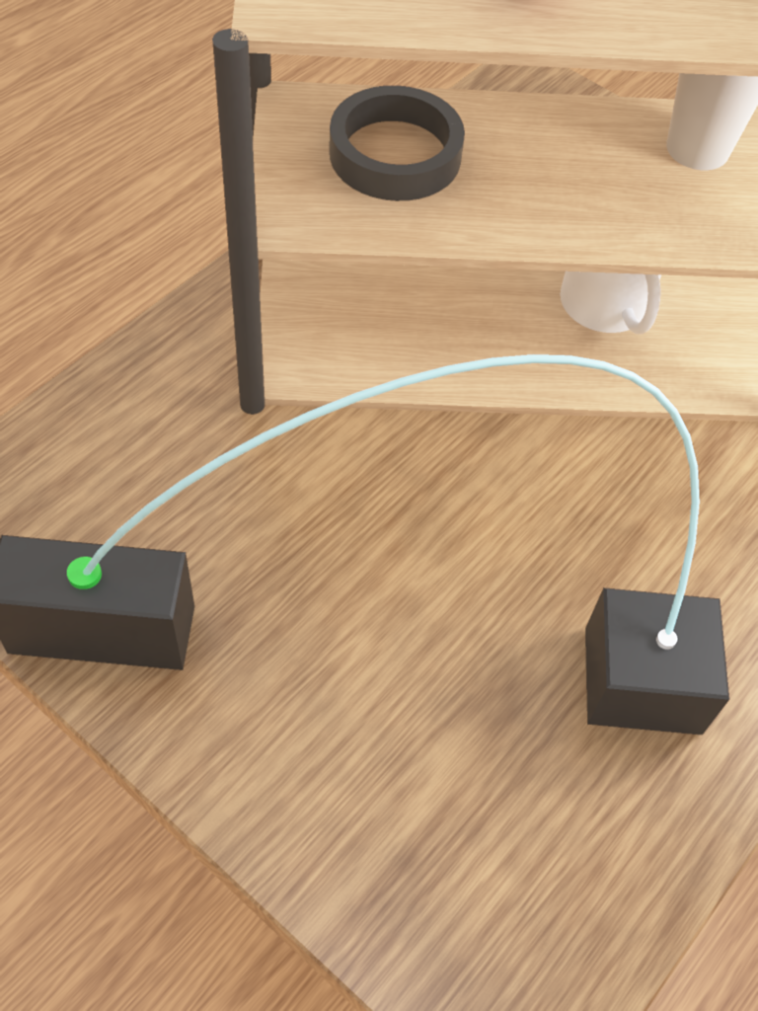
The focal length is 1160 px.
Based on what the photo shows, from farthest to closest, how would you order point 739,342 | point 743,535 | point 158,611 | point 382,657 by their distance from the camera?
point 739,342
point 743,535
point 382,657
point 158,611

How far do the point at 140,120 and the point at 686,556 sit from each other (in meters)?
1.678

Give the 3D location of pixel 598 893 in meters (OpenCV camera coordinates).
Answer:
(0.141, 0.248, 0.740)

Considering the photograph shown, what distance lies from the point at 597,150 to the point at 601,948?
56.4 cm

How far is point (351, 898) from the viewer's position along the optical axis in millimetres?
730

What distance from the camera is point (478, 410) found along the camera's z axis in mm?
944

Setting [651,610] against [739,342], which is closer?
[651,610]

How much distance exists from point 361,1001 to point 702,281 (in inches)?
26.36

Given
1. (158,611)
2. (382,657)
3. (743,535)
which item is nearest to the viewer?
(158,611)

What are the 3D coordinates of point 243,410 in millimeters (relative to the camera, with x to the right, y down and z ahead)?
(-109, -77, 933)

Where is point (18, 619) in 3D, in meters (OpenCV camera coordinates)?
(-0.237, 0.075, 0.759)

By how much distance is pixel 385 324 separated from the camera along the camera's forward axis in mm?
983

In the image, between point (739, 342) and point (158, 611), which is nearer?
point (158, 611)

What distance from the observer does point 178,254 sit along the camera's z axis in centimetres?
194.2

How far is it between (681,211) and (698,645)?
31.4cm

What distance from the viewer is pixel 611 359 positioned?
38.37 inches

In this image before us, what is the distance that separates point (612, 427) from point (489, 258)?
21.2cm

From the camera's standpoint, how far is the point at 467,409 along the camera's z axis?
943 millimetres

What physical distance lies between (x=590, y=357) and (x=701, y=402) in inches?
3.86

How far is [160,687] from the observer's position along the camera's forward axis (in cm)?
80.0

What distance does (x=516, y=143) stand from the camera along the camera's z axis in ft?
2.853

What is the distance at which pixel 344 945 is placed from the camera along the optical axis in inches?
28.12
